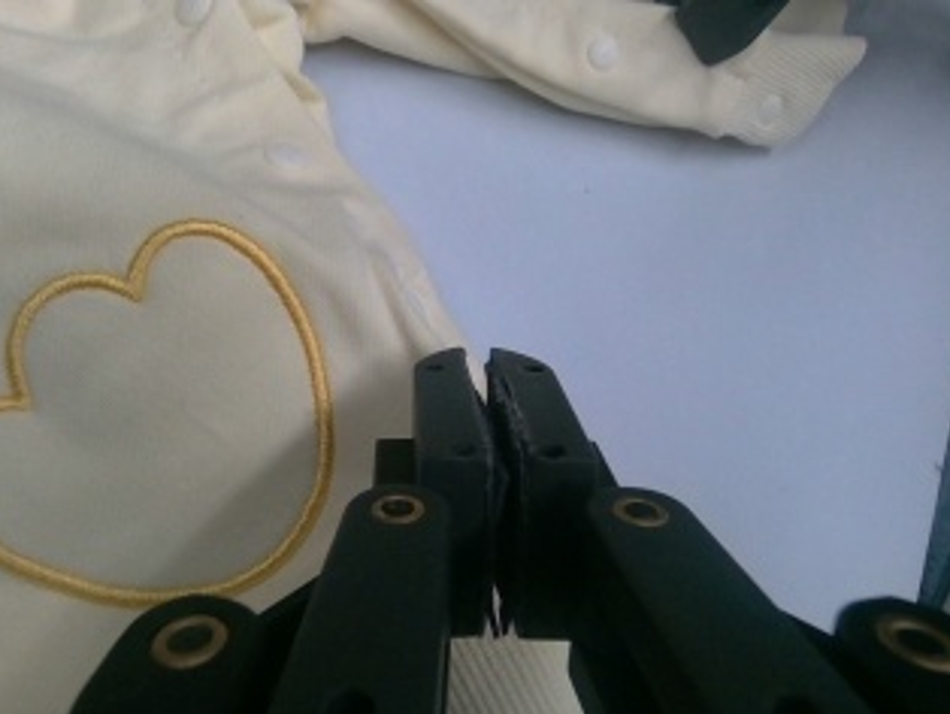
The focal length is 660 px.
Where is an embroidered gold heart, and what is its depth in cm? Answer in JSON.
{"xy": [195, 231], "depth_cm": 12.8}
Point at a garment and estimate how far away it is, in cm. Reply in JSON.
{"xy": [116, 316], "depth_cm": 11.8}
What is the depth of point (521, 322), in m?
0.169
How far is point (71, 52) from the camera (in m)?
0.154
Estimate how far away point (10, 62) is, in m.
0.146
